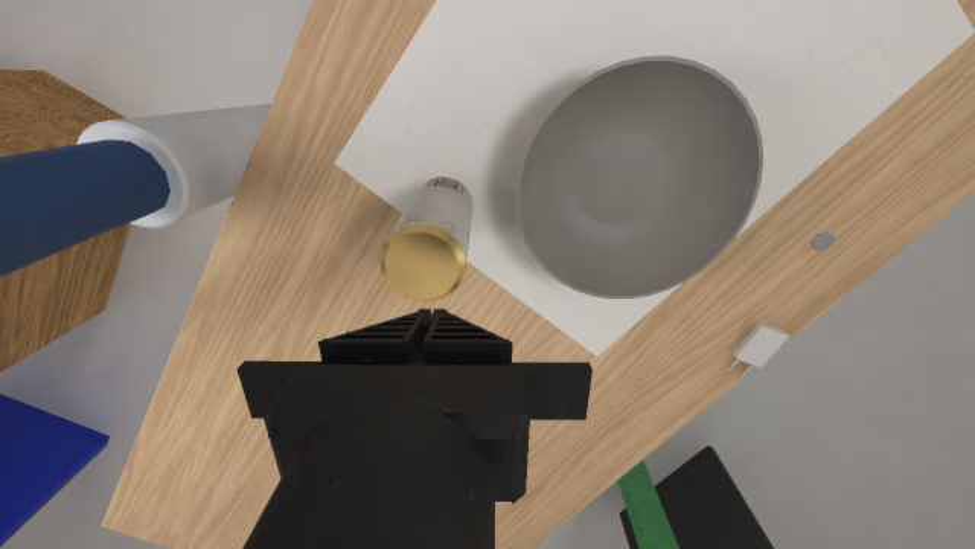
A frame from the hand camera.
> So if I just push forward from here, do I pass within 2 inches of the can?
yes
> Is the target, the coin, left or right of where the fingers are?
right
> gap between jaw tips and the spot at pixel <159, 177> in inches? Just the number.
11.6
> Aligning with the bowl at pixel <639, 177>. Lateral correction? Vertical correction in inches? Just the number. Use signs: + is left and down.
[-6.2, -1.6]
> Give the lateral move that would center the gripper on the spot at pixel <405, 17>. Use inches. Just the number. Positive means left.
1.4
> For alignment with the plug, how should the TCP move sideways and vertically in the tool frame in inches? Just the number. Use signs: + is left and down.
[-12.2, 5.2]
